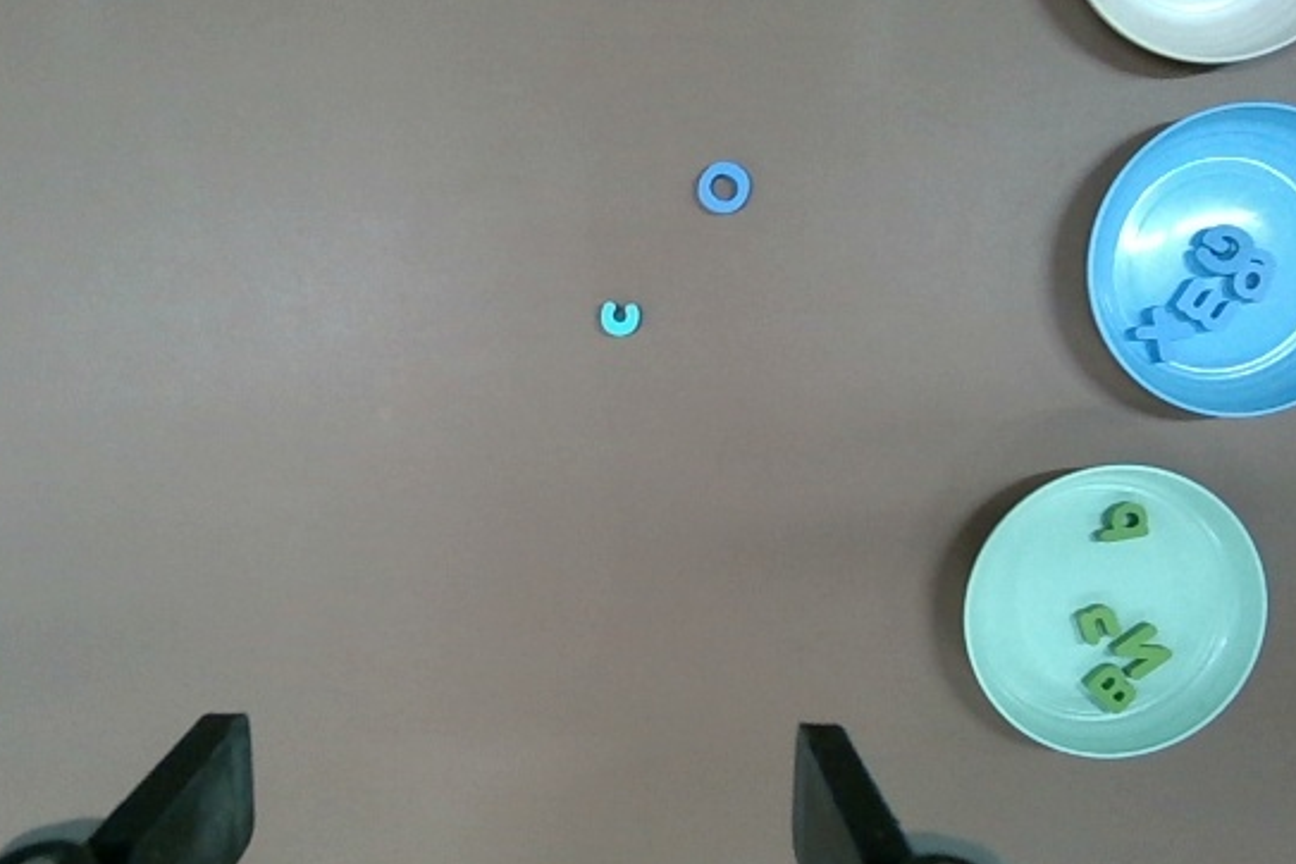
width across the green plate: 19.6cm
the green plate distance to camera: 61.9cm
